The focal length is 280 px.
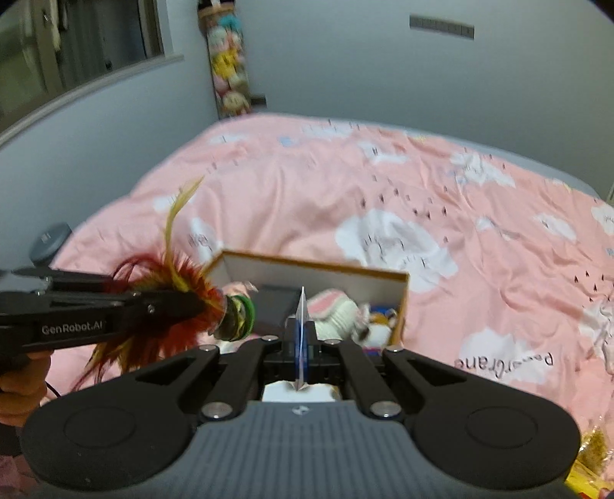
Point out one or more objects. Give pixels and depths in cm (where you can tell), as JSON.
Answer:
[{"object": "box", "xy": [315, 265], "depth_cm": 39.1}, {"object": "pink-and-white plush", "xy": [334, 311], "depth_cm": 37.4}, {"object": "flat white tube", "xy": [302, 307]}, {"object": "shuttlecock", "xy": [180, 276], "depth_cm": 17.9}, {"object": "pink cloud-print duvet", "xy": [384, 184], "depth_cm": 56.4}]

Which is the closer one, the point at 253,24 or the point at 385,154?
the point at 385,154

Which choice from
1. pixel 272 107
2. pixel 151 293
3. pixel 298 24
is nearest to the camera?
pixel 151 293

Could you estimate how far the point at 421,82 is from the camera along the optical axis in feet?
5.04

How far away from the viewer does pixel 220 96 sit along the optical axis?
1.91 metres

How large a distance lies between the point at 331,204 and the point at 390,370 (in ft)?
1.60

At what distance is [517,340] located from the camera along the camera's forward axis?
12.23 inches

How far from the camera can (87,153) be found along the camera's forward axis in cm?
110.0

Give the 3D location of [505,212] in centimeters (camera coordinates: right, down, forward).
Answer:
(50.8, -11.3, 58.5)

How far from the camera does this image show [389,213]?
0.52 metres

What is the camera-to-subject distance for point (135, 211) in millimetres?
651

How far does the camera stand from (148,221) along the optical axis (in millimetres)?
607

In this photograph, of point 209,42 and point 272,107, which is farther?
point 272,107

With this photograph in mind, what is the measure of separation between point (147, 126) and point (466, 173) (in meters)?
1.70

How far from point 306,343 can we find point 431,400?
53 millimetres

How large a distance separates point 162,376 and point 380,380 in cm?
5.9

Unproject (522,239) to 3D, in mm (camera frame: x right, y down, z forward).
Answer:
(498, -41, 513)

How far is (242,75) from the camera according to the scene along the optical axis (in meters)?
1.81
